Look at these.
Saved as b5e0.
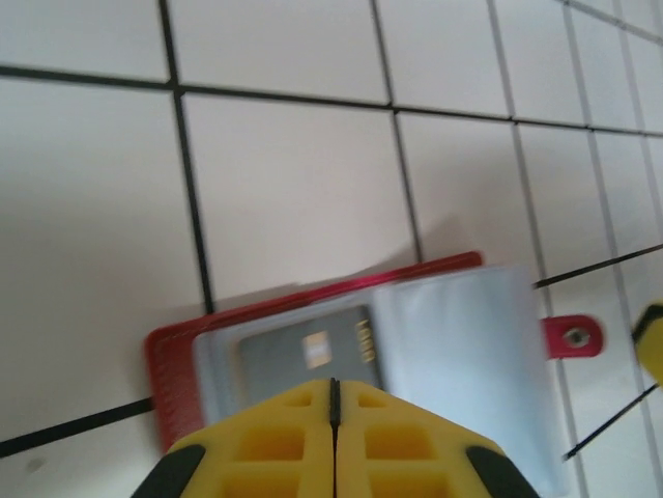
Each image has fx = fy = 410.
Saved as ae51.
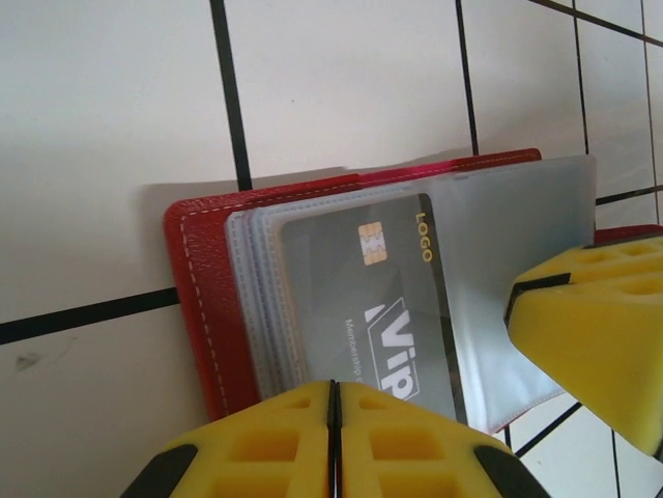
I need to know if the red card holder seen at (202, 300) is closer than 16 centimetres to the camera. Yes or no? Yes
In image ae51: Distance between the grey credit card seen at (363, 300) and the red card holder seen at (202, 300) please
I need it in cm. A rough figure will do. 4
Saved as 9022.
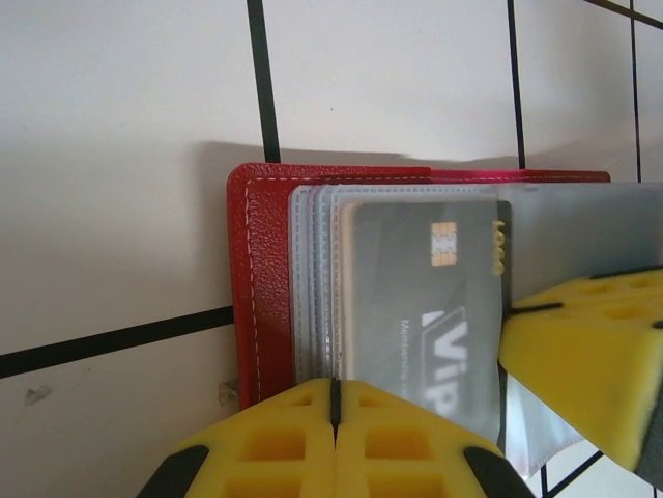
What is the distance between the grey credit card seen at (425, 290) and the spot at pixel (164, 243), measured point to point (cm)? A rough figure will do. 6
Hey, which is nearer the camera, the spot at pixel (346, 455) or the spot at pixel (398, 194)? spot at pixel (346, 455)
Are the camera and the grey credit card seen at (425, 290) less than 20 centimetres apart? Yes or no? Yes
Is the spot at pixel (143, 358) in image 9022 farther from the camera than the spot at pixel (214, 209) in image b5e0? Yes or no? No
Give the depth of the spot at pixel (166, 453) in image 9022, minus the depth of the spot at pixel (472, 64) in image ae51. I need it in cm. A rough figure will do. -8
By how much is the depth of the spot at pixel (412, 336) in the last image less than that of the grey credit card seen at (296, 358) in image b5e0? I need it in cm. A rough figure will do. 4
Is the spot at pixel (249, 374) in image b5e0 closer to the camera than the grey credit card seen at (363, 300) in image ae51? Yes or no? No
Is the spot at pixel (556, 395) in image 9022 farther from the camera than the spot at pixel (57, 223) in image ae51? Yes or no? Yes
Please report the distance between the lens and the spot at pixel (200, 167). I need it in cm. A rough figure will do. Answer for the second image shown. 10
